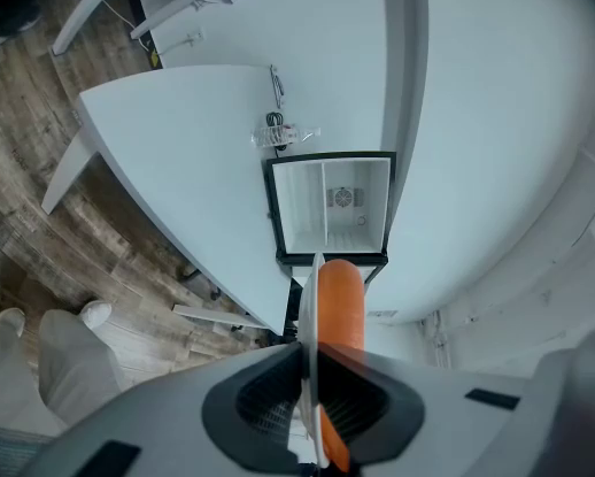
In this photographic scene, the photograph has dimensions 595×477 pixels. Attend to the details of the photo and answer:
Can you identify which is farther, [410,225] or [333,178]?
[410,225]

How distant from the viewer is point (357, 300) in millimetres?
125

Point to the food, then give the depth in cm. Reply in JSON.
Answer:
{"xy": [340, 301], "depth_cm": 12.1}

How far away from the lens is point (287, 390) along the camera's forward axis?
0.081 m

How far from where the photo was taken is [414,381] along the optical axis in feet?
0.156

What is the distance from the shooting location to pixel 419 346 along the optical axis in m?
2.939

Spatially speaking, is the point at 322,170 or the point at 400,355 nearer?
the point at 322,170

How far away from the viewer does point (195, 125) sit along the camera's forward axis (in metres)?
0.289

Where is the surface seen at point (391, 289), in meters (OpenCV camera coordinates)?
(1.310, 0.691, 2.164)

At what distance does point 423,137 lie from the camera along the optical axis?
799mm

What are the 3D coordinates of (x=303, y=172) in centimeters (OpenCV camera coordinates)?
(2.9, -32.0, 82.6)

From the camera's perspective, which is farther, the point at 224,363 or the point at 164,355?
the point at 164,355

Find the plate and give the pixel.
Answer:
(307, 306)

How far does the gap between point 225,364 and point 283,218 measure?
2.234ft

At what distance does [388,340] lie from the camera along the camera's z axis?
126.12 inches

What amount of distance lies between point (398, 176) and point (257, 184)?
1042mm

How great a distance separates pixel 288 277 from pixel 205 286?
23.12 inches

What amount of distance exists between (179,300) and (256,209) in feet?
2.403

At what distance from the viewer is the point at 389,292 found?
2.247m
